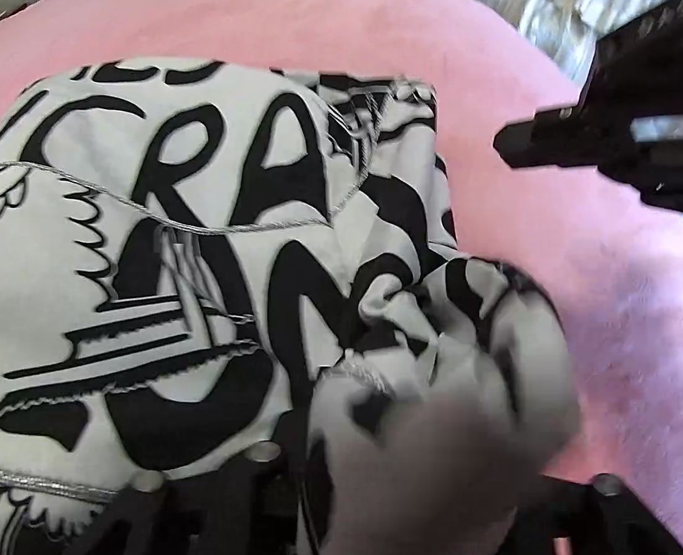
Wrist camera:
Of the point at (586, 547) and the point at (563, 155), the camera is closer to the point at (586, 547).
Of the point at (193, 91) and the point at (204, 254), nearest the camera position is the point at (204, 254).
From the point at (509, 15) to the point at (512, 14) it is 0.4 inches.
Of the two, the point at (240, 527) and the point at (509, 15), the one nearest the camera is the point at (240, 527).
The distance separating the point at (563, 155) and the point at (240, 527) is roughly 7.8 inches.
From where the picture was taken, the point at (512, 14) is about 37.0 inches away.
